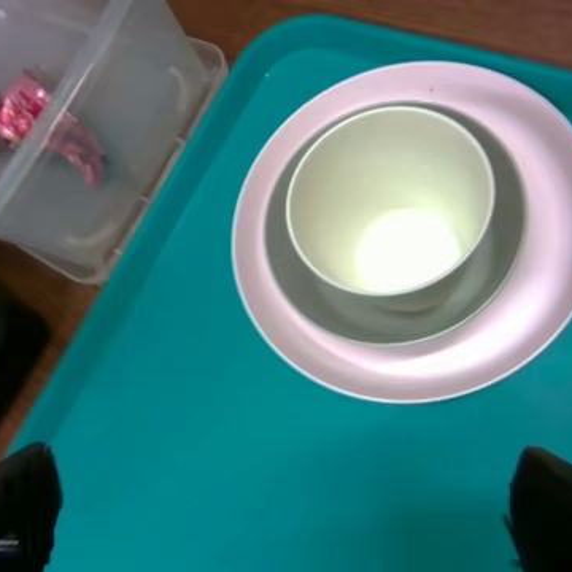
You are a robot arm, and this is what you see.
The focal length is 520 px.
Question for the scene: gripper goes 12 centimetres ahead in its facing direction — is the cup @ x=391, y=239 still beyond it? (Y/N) Y
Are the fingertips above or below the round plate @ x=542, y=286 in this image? below
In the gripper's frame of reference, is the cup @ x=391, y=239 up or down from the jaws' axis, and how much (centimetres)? down: 2.3
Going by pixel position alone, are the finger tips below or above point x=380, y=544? above
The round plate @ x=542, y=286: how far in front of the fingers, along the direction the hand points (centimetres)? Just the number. 15.1
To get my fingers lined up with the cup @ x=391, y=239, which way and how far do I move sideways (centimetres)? right: 5.8
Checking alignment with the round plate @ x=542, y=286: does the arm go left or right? right
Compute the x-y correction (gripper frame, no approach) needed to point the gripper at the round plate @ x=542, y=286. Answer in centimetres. right: 12.2 / down: 3.2
